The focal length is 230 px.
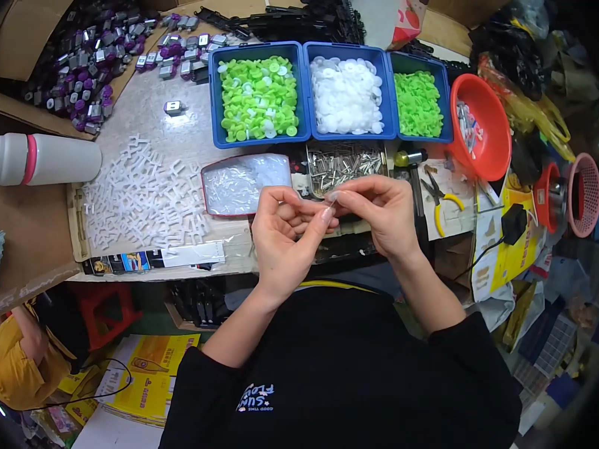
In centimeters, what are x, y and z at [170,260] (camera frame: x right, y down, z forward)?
(-19.7, 5.7, 30.9)

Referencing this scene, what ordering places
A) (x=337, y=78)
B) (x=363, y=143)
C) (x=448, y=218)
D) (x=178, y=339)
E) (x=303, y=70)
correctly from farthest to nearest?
(x=178, y=339)
(x=448, y=218)
(x=363, y=143)
(x=337, y=78)
(x=303, y=70)

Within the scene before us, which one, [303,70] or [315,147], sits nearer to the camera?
[303,70]

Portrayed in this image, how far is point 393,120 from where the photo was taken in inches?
10.93

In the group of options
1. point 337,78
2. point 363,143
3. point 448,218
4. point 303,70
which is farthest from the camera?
point 448,218

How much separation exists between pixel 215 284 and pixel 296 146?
472mm

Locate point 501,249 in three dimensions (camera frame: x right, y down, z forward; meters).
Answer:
(0.495, 0.065, 0.395)

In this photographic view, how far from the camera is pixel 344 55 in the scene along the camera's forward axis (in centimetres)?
25.5

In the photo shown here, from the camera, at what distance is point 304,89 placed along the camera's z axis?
250mm

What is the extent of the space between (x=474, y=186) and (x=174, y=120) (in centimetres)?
55.6

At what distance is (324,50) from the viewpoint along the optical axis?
24.6cm

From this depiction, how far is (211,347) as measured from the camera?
0.886ft

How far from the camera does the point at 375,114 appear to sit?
0.286 m

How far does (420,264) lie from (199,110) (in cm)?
36.5

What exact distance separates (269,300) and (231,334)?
84 mm

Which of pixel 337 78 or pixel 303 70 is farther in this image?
pixel 337 78

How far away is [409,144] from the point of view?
1.102 ft

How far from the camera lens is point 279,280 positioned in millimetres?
223

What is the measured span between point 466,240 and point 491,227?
9.6 cm

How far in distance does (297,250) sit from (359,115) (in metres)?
0.200

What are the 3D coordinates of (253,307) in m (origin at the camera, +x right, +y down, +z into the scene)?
(-0.051, 0.093, 0.241)

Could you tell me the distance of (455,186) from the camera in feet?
1.182

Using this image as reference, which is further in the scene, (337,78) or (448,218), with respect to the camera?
(448,218)
